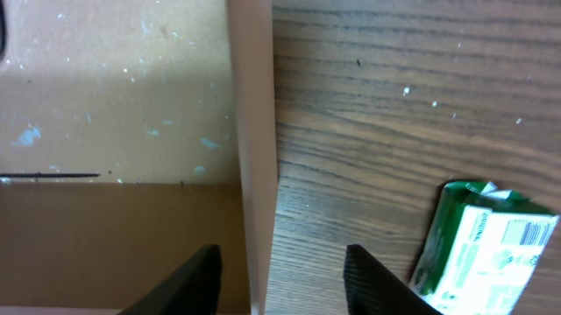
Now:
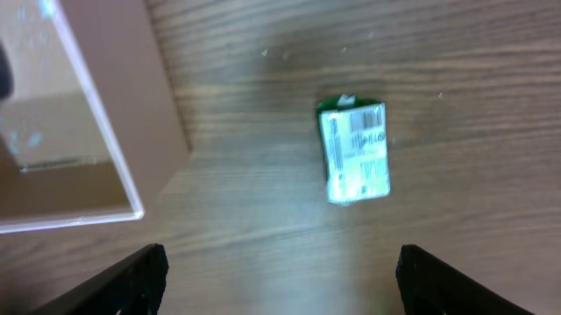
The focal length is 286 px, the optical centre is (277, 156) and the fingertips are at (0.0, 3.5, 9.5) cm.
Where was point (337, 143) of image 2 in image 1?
[471, 253]
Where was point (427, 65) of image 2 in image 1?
out of view
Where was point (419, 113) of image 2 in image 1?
out of view
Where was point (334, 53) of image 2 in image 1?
[505, 121]
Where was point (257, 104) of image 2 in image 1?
[367, 157]
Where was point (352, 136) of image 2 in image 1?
[498, 250]
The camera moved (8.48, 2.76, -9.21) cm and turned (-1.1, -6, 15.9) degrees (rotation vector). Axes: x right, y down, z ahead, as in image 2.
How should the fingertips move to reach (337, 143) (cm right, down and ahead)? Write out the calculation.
In image 1: (471, 253)
Lens distortion: small
Corrected for the turn = (471, 253) rotated by (1.1, 6, -15.9) degrees = (538, 189)
Shift in x = 538 - 337 = 201 px
Pixels from centre = 538 - 277 = 261 px
Depth = (focal length · move right - pixels from centre · move ahead) / shift = (286 · 8.48 - 261 · (-9.21)) / 201 = (2425.28 - (-2403.81)) / 201 = 4829.09 / 201 = 24.0 cm
Right of the camera = (x - centre x) · depth / focal length = (337 - 277) · 24.0 / 286 = 5.0 cm
Down from the camera = (y - centre y) · depth / focal length = (143 - 156) · 24.0 / 286 = -1.1 cm
From the fingertips = (right, down, depth) - fingertips = (5.0, -1.1, 24.0) - (0.0, 3.5, 9.5) = (5.0, -4.6, 14.5) cm
Between the fingers? no
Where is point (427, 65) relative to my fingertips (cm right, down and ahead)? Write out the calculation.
In image 1: out of view, so can't triangulate
Depth by eye ≈ 23.5 cm
Right of the camera = (x - centre x) · depth / focal length = (427 - 277) · 23.5 / 286 = 12.3 cm
Down from the camera = (y - centre y) · depth / focal length = (65 - 156) · 23.5 / 286 = -7.5 cm
From the fingertips = (right, down, depth) - fingertips = (12.3, -7.5, 23.5) - (0.0, 3.5, 9.5) = (12.3, -11.0, 14.0) cm
Between the fingers? no
